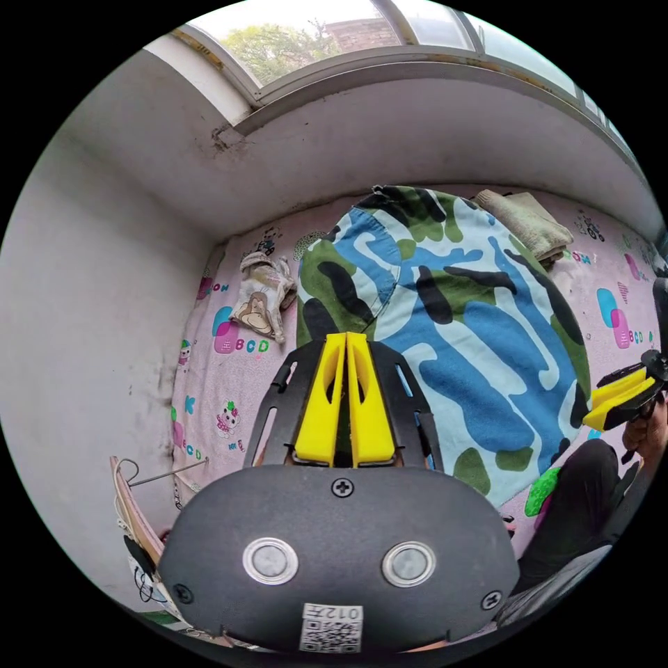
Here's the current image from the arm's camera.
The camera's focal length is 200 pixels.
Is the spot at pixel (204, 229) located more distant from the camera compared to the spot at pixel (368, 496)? Yes
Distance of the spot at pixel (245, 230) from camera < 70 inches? Yes
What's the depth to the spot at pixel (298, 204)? 29.4 inches
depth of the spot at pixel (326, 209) 28.6 inches
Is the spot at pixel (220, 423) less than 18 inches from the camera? No
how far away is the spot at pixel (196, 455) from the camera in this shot 24.2 inches
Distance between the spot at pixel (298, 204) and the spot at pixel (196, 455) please 46.2 inches
